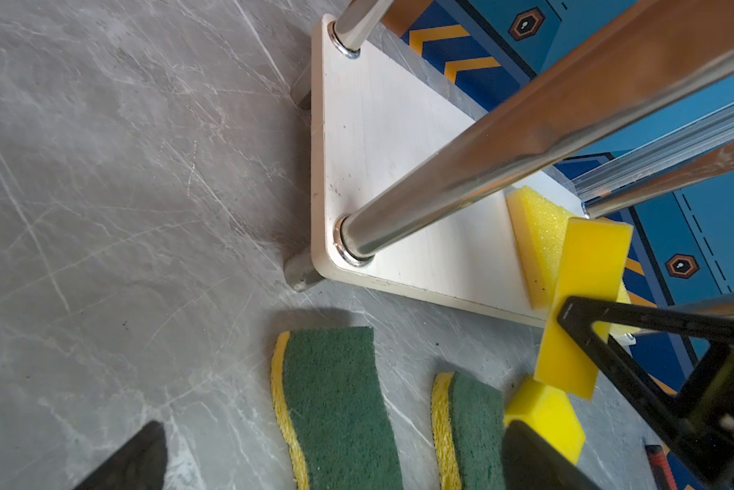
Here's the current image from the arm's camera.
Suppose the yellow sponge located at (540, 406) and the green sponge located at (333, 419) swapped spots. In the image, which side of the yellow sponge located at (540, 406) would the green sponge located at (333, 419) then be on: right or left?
right
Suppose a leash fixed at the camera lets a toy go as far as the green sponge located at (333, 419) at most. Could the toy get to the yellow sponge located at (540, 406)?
no
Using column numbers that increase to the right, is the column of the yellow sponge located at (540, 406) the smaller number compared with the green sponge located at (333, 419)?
no
